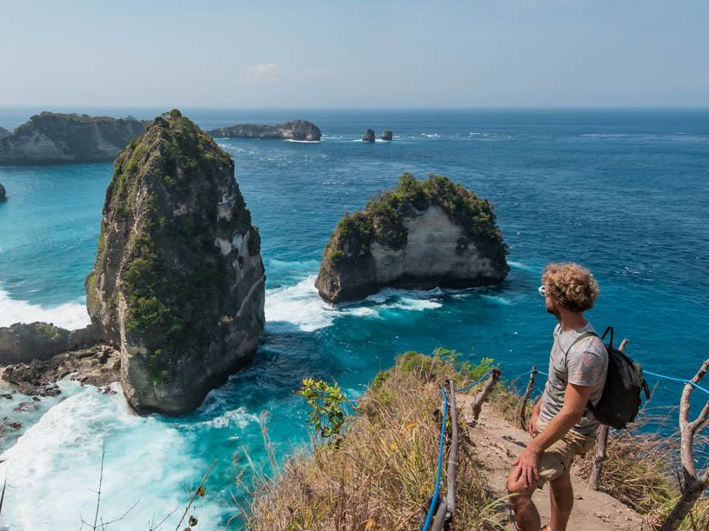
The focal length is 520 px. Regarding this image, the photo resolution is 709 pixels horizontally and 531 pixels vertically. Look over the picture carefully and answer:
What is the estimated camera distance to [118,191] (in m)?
29.6

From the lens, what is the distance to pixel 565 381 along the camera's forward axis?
528 cm

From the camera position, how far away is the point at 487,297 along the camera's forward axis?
4042 centimetres

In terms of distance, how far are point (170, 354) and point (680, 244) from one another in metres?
47.2

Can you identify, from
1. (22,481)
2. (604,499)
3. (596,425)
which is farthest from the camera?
(22,481)

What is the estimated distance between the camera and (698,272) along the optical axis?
45.2 metres

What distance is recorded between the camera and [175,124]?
99.4 ft

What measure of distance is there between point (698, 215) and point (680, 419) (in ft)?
221

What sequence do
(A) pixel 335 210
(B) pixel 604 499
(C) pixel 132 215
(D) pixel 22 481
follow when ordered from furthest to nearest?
(A) pixel 335 210, (C) pixel 132 215, (D) pixel 22 481, (B) pixel 604 499

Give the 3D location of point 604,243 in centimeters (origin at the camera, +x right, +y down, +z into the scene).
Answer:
(2203, -200, 5169)

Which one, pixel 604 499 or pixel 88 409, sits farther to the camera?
pixel 88 409

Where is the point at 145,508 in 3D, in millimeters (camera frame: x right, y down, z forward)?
(-7873, 9131, 18567)

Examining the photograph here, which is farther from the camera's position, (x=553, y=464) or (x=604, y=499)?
(x=604, y=499)

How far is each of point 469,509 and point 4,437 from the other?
2359 centimetres

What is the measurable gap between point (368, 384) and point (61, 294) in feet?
78.7

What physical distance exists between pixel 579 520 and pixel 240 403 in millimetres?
20812

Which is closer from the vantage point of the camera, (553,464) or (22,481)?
(553,464)

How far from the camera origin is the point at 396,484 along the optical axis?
5.43m

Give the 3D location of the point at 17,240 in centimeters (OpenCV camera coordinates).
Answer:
(-3421, -257, 4810)

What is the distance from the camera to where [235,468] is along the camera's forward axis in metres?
19.9

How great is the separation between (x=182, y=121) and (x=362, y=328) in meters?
17.5

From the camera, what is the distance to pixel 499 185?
79.0 metres

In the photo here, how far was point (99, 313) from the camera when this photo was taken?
96.3ft
